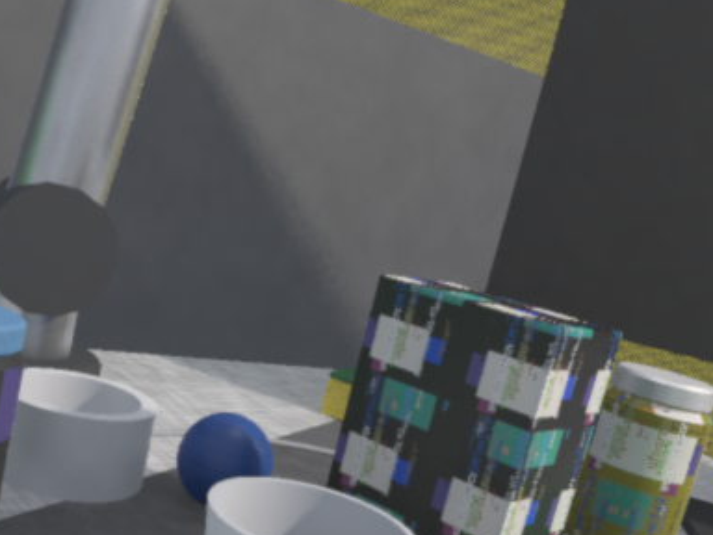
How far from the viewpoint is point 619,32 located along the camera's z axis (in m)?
0.759

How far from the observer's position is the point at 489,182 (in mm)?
1319

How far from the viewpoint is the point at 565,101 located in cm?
76.7

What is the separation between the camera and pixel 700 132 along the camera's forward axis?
75.5 centimetres

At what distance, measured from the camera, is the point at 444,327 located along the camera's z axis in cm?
44.1

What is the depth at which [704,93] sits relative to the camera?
75.4cm

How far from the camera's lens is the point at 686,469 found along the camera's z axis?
1.935ft

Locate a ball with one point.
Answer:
[221,454]

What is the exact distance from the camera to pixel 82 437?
19.67 inches
